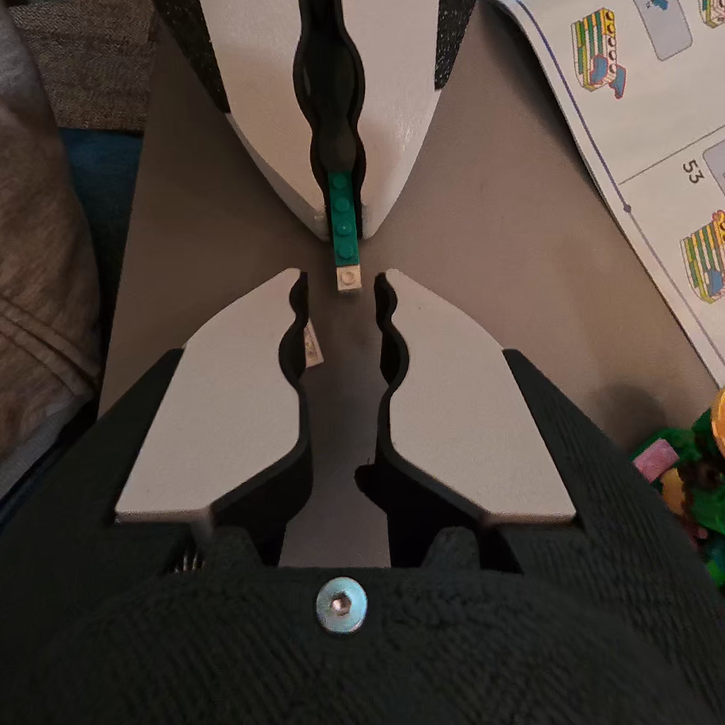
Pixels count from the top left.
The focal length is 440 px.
* **distance from the grey tabletop at (x=473, y=232) to the open instruction booklet at (x=698, y=119):** 4.2 in
* **farther target (the grey tabletop at (x=473, y=232), the surface at (x=452, y=672)):** the grey tabletop at (x=473, y=232)
* **camera-to-open instruction booklet at (x=698, y=119) distance:** 6.8 in
* **3D dist the surface at (x=75, y=335) to the surface at (x=652, y=465):** 10.5 in
* **depth of the surface at (x=529, y=110):** 6.7 in
* **depth to the surface at (x=652, y=465):** 6.5 in
